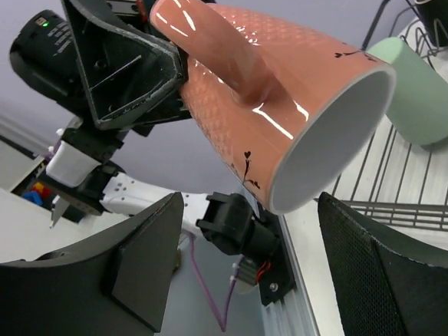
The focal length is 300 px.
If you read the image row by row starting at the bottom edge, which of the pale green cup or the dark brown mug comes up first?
the pale green cup
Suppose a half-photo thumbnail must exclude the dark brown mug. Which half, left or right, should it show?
left
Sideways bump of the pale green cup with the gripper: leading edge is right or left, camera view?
right
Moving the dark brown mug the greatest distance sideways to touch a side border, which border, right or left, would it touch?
left
